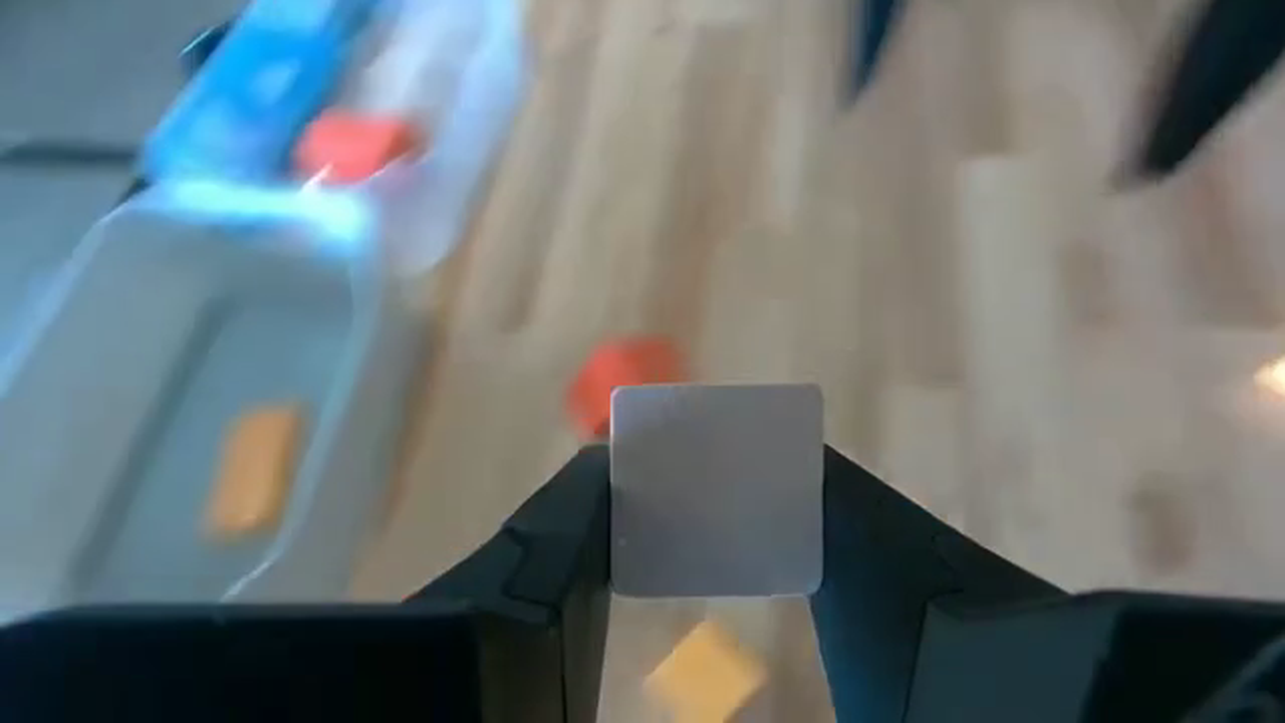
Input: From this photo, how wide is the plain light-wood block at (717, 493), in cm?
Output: about 2.9 centimeters
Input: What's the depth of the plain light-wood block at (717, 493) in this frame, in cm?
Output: about 8.7 centimeters
